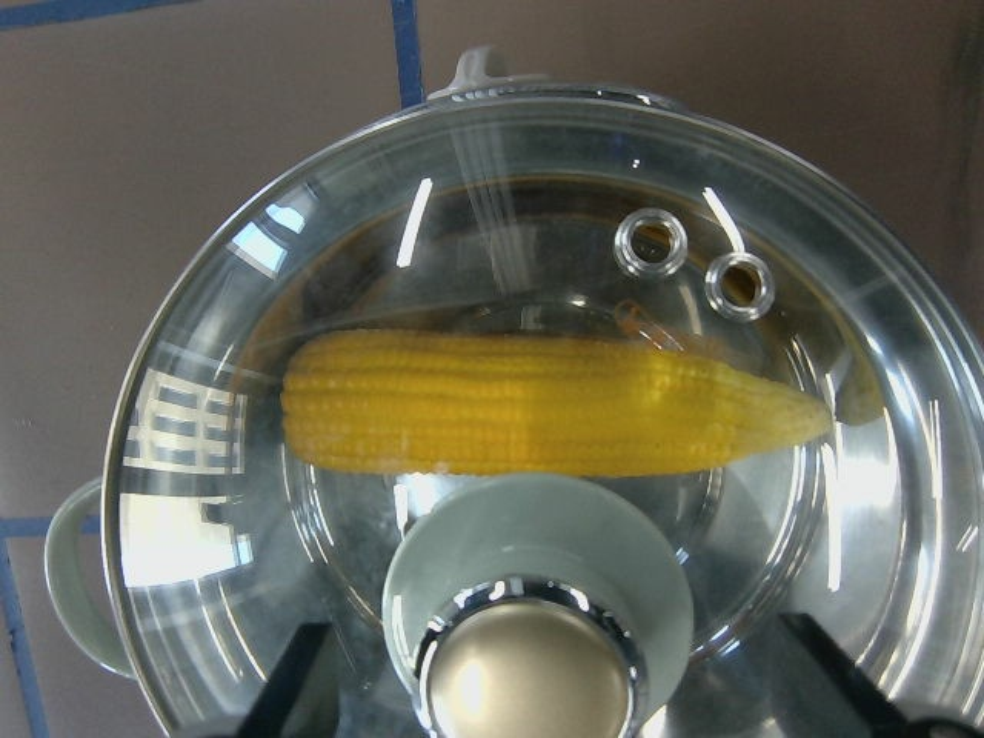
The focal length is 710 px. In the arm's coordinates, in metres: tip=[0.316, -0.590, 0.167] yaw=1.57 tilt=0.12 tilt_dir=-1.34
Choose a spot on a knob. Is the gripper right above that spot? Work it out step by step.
Knob: pixel (531, 677)
Going straight down, the gripper lands at: (549, 631)
Gap right in the image ~ -0.001 m
Gap up in the image ~ 0.008 m, after correcting for the viewing angle (in raw pixels, the point is below the landing spot)
Image right, in the arm's axes = (cos(yaw), sin(yaw)) = (cos(1.57), sin(1.57)) = (0.001, 1.000)
Image up, in the arm's axes = (-sin(yaw), cos(yaw)) = (-1.000, 0.001)
Move = gap right * image right + gap up * image up = -0.001 * (0.001, 1.000) + 0.008 * (-1.000, 0.001) = (-0.008, -0.001) m
New position = tip + move = (0.316, -0.590) + (-0.008, -0.001) = (0.308, -0.591) m
Distance to move = sqrt((-0.008)**2 + (-0.001)**2) = 0.008 m
Lined up (within 0.02 m)? 0.008 < 0.02, so yes
